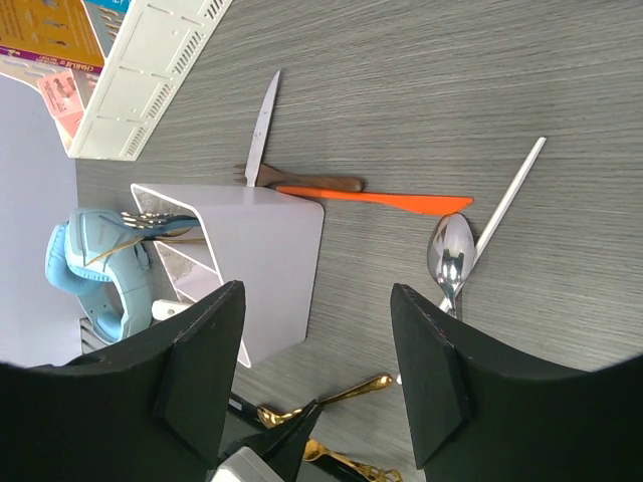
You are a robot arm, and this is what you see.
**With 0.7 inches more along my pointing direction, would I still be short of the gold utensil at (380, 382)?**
Yes.

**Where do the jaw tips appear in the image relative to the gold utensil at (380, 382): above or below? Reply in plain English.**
The jaw tips appear above the gold utensil at (380, 382) in the image.

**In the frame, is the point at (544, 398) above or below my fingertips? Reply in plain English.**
In the frame, the point at (544, 398) is below the fingertips.

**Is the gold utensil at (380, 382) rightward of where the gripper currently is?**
Yes.

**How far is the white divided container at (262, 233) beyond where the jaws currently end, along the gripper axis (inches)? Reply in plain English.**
The axial distance from the jaws to the white divided container at (262, 233) is 4.5 inches.

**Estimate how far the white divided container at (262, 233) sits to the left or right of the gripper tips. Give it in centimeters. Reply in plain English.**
The lateral move that lines the hand up with the white divided container at (262, 233) is 4.4 centimeters to the left.

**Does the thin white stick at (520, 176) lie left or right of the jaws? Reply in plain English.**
Aligning the TCP with the thin white stick at (520, 176) requires a shift to the right.

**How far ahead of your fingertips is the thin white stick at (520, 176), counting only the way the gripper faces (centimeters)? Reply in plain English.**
To be level with the thin white stick at (520, 176), the gripper must still advance 11.0 centimeters.

